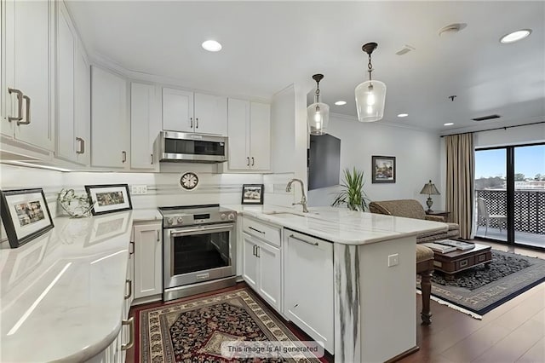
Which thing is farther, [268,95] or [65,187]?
[268,95]

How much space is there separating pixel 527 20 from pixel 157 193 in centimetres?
375

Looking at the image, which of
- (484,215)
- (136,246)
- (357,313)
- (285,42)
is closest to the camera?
(357,313)

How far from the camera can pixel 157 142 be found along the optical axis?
2.84 m

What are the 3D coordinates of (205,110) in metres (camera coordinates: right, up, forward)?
(-0.82, 0.87, 3.10)

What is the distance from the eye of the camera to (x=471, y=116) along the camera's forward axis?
458 cm

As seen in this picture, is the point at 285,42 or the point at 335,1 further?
the point at 285,42

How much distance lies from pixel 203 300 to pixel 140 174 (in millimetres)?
1634

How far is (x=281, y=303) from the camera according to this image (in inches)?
86.8

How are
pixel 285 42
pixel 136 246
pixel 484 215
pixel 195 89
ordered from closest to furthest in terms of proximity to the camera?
pixel 285 42, pixel 136 246, pixel 195 89, pixel 484 215

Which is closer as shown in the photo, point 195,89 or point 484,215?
point 195,89

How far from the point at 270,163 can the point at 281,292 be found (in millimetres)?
1764

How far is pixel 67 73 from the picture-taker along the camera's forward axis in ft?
5.33

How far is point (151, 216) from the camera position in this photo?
2.58 m

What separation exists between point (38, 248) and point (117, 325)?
0.99 metres

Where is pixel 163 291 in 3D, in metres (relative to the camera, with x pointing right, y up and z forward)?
(-1.12, -1.13, 2.60)

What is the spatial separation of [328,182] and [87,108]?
3329mm

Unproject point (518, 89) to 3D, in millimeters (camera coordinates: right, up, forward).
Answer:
(3126, 1176, 3221)

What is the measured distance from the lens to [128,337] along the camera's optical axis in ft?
5.28

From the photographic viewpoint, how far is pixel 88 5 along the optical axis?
5.38ft

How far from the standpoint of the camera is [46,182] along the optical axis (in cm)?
207

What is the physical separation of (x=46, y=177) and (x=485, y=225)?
7.43 meters

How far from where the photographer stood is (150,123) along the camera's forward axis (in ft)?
9.26
